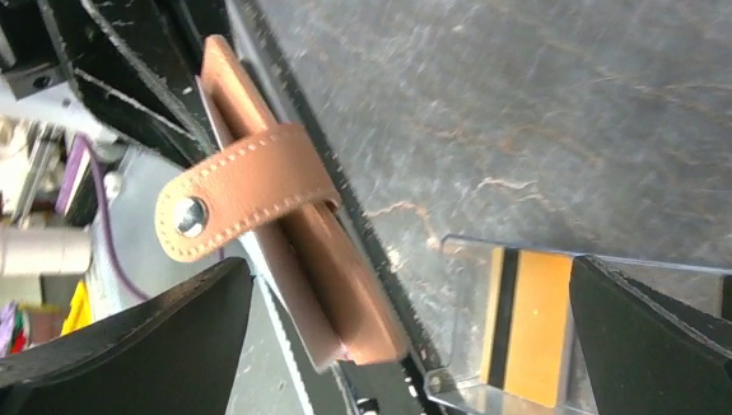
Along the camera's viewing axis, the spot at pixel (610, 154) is 308 mm out.
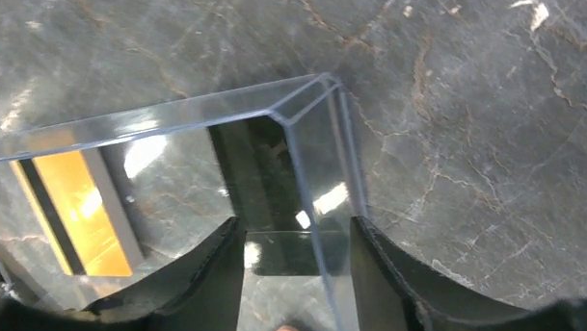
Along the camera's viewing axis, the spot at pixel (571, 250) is 160 mm out.
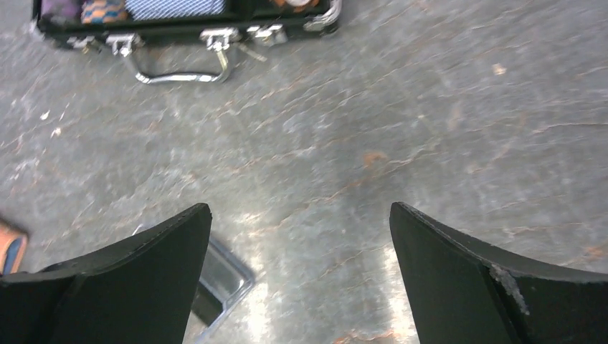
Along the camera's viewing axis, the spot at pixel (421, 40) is 264 mm out.
